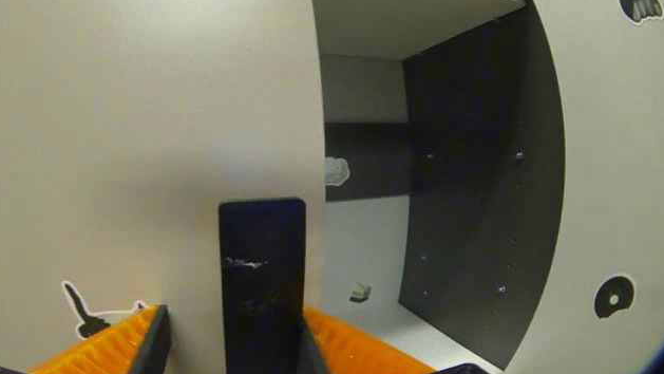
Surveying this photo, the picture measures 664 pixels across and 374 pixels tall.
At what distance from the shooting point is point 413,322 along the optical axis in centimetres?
48.5

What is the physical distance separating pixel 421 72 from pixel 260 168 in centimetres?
39.0

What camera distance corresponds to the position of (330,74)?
0.455 m

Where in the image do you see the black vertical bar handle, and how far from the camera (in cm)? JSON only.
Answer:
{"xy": [261, 314], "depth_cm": 11.9}

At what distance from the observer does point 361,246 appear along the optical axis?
0.520 meters

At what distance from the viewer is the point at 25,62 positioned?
94mm

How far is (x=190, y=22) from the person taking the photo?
12.2cm

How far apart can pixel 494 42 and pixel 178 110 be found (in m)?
0.331

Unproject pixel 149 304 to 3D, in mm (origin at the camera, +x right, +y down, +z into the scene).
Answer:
(-79, 64, 130)

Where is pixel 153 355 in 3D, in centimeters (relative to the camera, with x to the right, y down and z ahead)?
(-6.0, 7.5, 10.0)

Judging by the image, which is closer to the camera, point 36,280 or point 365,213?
point 36,280

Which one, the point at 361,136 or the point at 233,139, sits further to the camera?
the point at 361,136

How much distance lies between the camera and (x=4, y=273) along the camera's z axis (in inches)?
3.92

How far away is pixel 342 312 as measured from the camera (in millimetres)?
527

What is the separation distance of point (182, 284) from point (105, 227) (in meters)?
0.045

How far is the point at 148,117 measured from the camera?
12.1cm

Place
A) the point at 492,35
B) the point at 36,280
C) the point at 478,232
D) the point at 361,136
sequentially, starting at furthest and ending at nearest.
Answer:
1. the point at 361,136
2. the point at 478,232
3. the point at 492,35
4. the point at 36,280

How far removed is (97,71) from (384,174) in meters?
0.440
